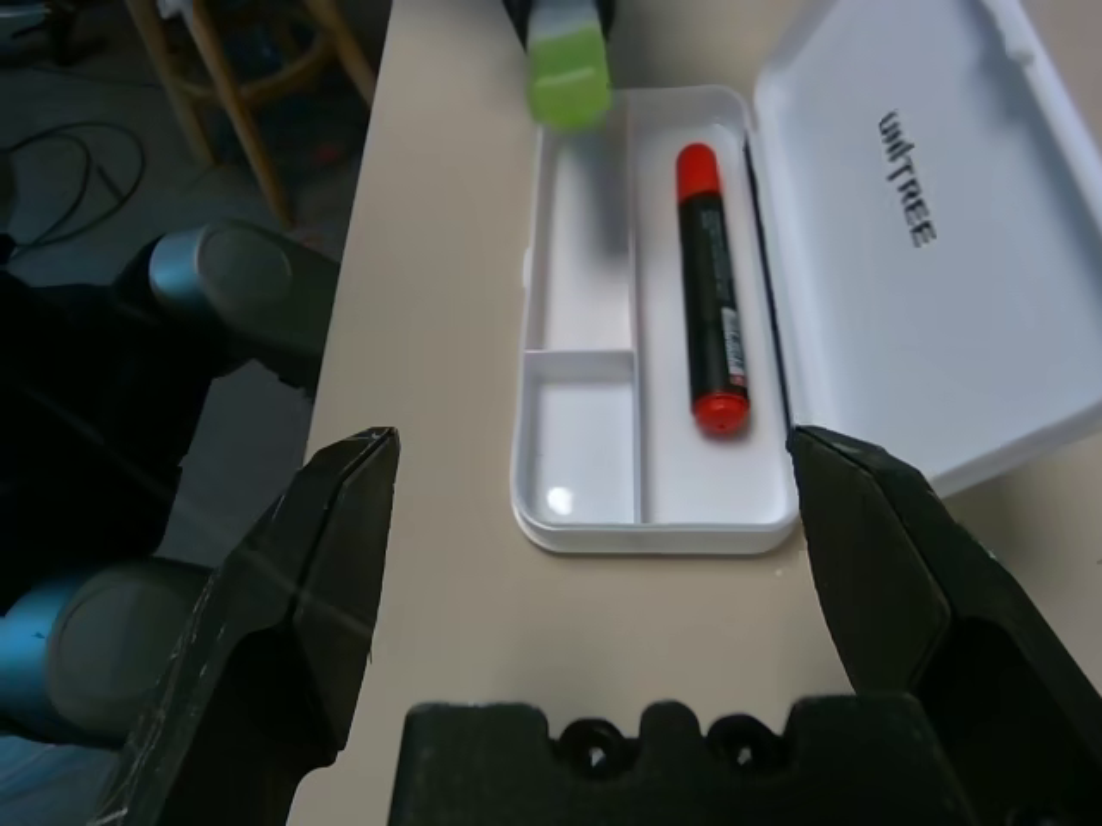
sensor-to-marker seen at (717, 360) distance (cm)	21.2
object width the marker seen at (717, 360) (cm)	1.6
